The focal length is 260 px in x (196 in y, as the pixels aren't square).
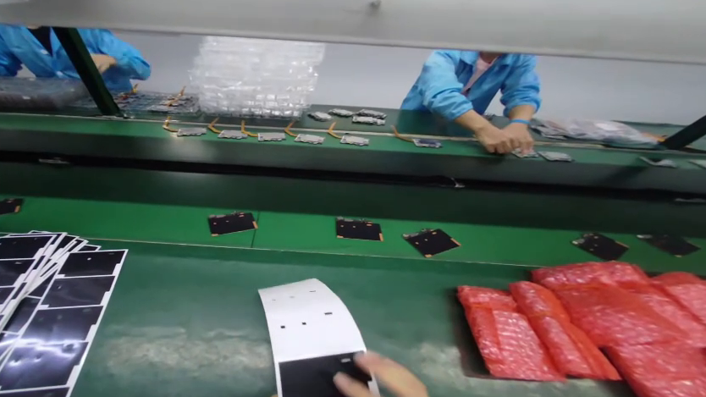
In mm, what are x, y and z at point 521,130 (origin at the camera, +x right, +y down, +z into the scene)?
(548, -301, 1099)

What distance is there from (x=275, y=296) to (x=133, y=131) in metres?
0.861

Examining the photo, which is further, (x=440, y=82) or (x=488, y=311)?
(x=440, y=82)

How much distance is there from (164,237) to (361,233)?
39.6cm

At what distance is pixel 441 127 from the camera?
4.406 ft

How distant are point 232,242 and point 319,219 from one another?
0.642 feet

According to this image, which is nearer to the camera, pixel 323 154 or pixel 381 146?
pixel 323 154

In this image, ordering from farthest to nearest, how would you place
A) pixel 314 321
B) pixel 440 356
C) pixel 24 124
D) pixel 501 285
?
pixel 24 124, pixel 501 285, pixel 440 356, pixel 314 321

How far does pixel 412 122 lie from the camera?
53.97 inches

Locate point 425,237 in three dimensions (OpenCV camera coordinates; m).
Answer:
(0.142, 0.109, 0.605)

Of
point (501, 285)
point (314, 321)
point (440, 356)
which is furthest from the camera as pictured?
point (501, 285)

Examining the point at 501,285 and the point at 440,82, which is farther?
the point at 440,82

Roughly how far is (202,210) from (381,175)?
20.78 inches

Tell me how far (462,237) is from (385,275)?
0.800 ft

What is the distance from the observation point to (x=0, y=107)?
2.186 ft

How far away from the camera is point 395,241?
22.51 inches

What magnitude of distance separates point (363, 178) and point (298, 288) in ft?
1.732

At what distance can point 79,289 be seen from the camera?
1.051 ft

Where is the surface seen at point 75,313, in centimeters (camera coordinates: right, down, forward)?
(-40.9, 22.8, 29.5)

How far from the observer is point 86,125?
701 millimetres

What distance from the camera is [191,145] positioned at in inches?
29.28

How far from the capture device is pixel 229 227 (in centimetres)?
49.2

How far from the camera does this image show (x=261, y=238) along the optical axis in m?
0.490
